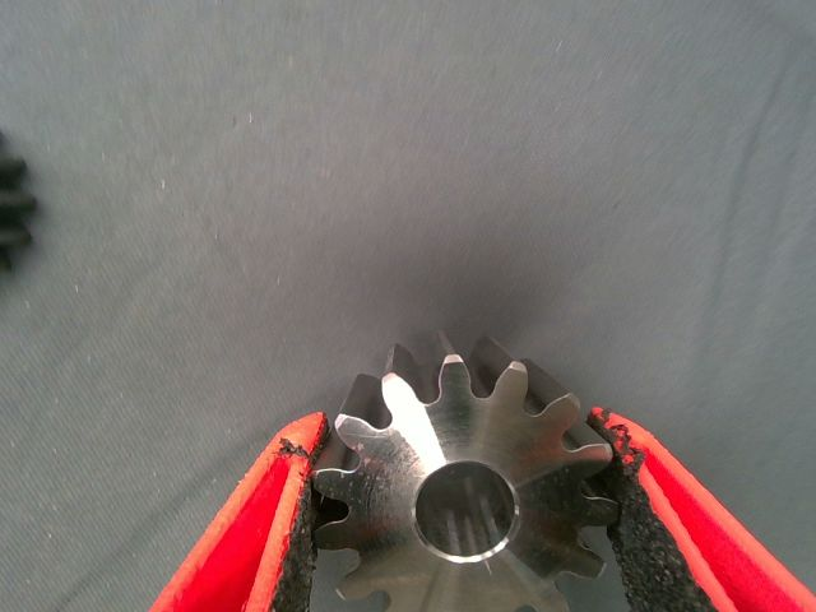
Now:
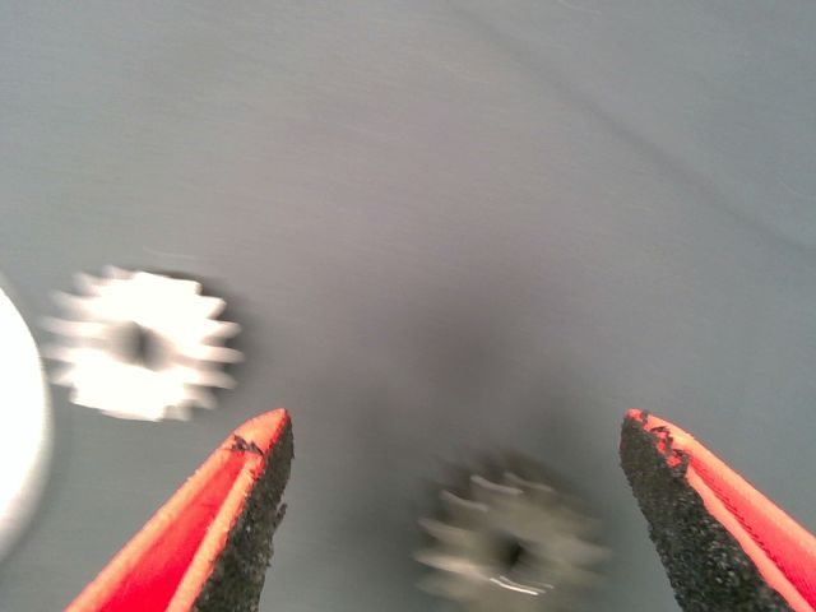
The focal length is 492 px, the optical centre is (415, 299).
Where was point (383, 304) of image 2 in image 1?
[276, 164]
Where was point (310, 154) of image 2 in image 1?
out of view
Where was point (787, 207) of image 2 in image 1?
out of view
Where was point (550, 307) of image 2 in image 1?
[509, 173]
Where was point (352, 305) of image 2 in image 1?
[232, 166]
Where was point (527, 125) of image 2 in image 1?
out of view
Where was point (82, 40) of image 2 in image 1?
out of view
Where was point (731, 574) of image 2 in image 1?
on the gripper
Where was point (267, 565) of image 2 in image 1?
on the gripper
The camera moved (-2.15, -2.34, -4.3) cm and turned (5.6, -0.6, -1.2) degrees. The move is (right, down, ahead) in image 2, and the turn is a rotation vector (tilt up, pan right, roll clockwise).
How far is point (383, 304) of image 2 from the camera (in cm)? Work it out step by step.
In image 1: (276, 164)
Lens distortion: small
Corrected for the turn = (276, 164) rotated by (-5.6, 0.6, 1.2) degrees = (287, 212)
Parallax in x = 287 − 383 = -96 px
Pixels from centre = 287 − 415 = -128 px
Depth = (focal length × move right − pixels from centre × move ahead) / parallax = (492 × (-2.15) − (-128) × (-4.3)) / (-96) = (-1057.8 − 550.4) / (-96) = -1608.2 / (-96) = 16.8 cm
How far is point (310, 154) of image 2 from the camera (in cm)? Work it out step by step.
In image 1: out of view, so can't triangulate
Estimated depth ≈ 16.3 cm
